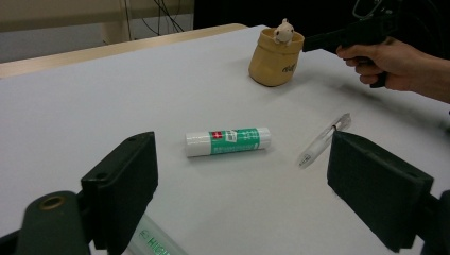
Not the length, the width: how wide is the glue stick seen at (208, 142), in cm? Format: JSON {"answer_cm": 2.5}
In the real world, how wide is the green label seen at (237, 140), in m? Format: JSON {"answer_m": 0.024}
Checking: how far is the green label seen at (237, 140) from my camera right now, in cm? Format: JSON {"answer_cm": 25.4}
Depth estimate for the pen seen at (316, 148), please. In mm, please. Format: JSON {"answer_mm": 293}
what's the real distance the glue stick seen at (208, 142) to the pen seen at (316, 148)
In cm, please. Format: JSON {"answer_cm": 14.3}
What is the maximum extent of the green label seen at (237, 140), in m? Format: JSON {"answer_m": 0.055}
